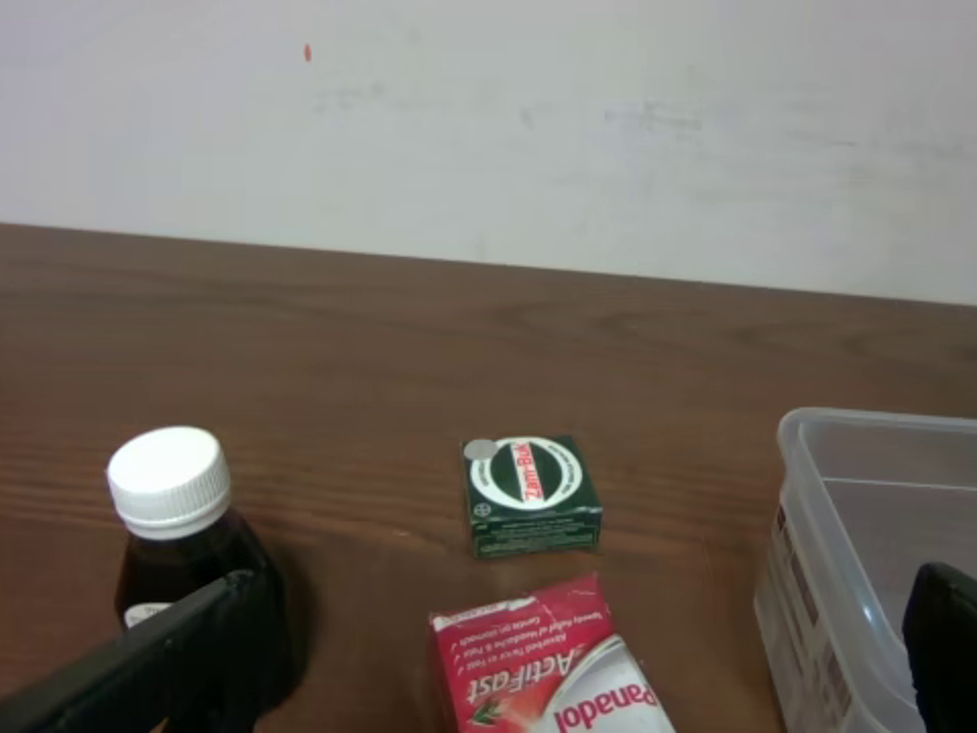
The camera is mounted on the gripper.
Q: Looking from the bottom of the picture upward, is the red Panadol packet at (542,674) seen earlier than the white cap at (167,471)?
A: Yes
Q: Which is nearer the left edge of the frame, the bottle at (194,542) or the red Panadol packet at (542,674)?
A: The bottle
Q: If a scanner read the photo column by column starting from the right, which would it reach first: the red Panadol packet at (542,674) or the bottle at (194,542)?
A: The red Panadol packet
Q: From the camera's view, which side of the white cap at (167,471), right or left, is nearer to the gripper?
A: Right
